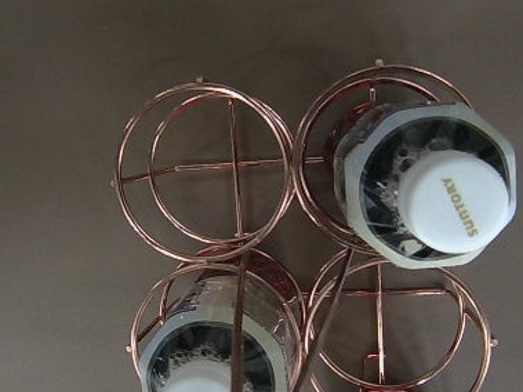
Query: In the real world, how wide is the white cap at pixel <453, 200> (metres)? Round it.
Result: 0.04 m
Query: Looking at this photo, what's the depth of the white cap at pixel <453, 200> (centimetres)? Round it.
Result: 21 cm
